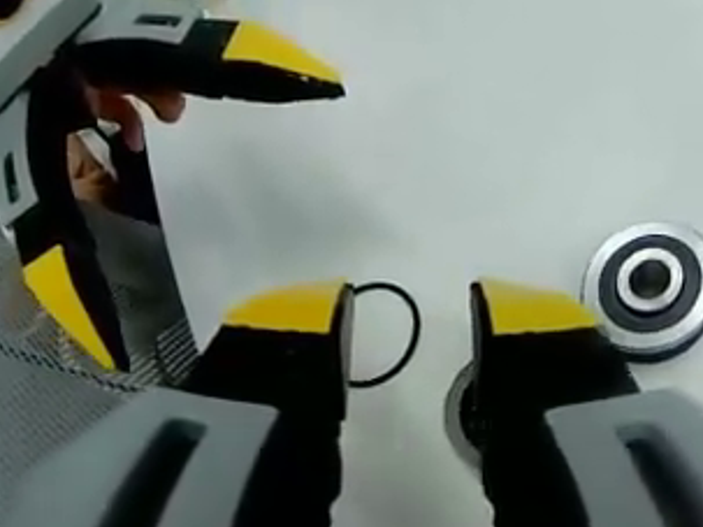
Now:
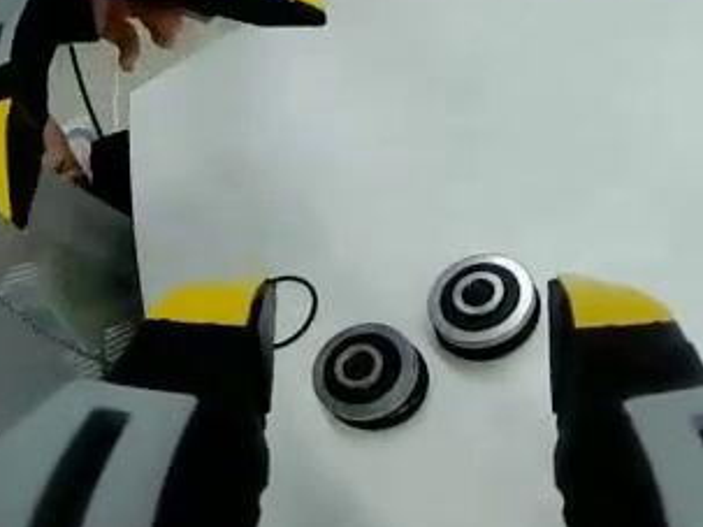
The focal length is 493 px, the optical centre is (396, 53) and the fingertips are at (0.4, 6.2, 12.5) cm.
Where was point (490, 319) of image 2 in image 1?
[670, 314]
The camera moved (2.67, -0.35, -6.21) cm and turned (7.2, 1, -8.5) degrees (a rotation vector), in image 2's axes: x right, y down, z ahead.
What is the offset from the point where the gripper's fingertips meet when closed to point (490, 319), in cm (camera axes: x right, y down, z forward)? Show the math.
Same point in image 1: (670, 314)
Lens distortion: too large to triangulate
Depth ~ 16.0 cm
Right of the camera ~ 3.5 cm
Down from the camera ~ 9.7 cm
Offset = (right, down, depth) - fingertips = (3.5, 9.7, 16.0) - (0.4, 6.2, 12.5) = (3.1, 3.5, 3.5) cm
Between the fingers? no
